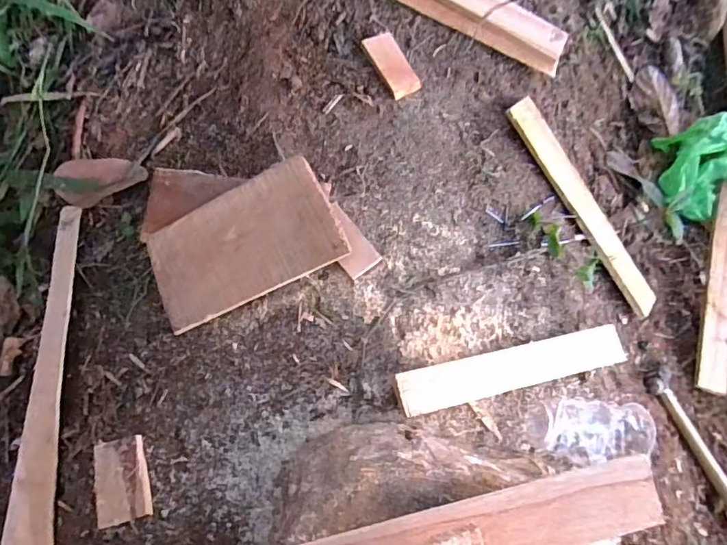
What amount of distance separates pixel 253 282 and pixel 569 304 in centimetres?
32.6

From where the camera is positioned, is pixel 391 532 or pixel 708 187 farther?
pixel 708 187

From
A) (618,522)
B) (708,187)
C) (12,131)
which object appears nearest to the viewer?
(618,522)

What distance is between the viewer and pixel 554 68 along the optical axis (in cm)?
58.7

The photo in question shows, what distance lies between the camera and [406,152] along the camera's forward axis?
53.7cm

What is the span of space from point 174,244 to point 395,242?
216 mm

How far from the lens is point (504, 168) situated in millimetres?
556

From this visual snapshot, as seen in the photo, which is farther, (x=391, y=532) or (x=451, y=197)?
(x=451, y=197)

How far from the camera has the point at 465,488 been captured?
300 millimetres

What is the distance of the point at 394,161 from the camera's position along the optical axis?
53.3cm

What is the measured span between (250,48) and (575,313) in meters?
0.45

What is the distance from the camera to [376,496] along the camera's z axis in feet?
0.98

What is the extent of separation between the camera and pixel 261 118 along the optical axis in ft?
1.77

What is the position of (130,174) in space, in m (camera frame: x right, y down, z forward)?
(-0.248, -0.104, 0.537)

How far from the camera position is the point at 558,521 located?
28.7 cm

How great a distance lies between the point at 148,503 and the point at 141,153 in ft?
1.16

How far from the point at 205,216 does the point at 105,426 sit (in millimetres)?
218

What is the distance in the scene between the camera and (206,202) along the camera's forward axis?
0.49 m

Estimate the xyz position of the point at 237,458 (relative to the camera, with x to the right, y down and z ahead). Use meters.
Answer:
(-0.113, 0.166, 0.450)

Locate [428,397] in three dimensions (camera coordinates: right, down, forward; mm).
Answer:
(58, 110, 445)

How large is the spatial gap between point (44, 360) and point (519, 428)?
18.28 inches

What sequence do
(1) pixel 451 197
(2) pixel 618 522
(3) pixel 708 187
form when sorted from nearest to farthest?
(2) pixel 618 522, (1) pixel 451 197, (3) pixel 708 187

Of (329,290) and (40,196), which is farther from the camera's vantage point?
(40,196)
